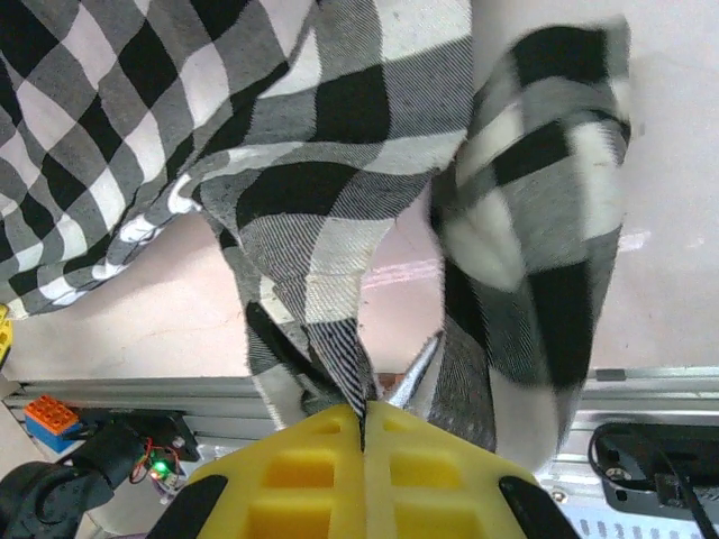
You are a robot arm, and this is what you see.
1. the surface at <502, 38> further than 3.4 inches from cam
yes
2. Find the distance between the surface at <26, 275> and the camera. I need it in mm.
418 millimetres
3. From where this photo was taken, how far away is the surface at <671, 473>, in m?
0.273 metres
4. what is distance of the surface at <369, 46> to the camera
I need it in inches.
8.1 inches
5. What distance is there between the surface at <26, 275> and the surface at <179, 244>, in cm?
18.2 centimetres
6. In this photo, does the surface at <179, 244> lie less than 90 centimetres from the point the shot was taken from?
yes
